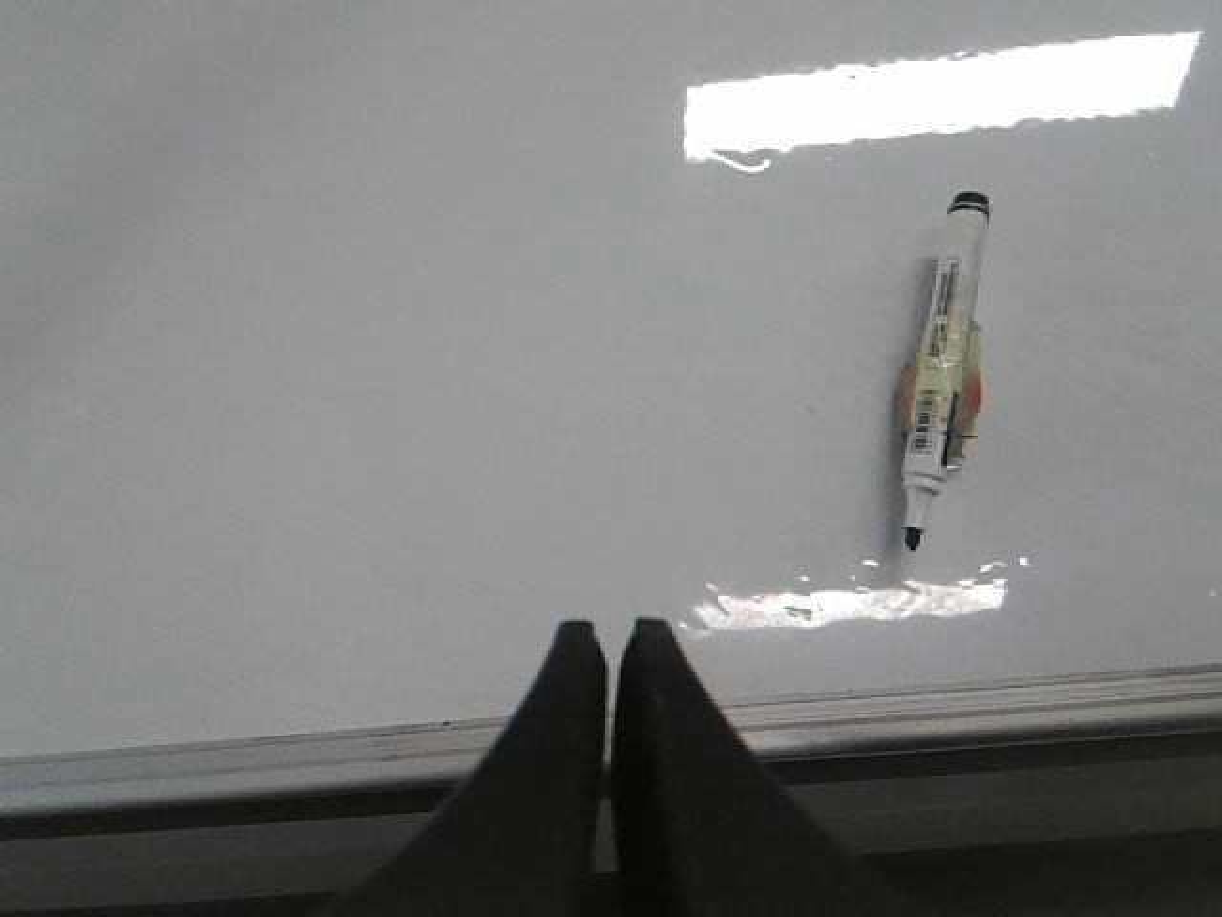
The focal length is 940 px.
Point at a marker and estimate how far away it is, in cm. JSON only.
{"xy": [940, 390], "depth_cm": 33.7}
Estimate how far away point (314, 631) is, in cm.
34.0
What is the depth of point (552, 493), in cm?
35.2
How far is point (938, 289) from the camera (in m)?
0.351
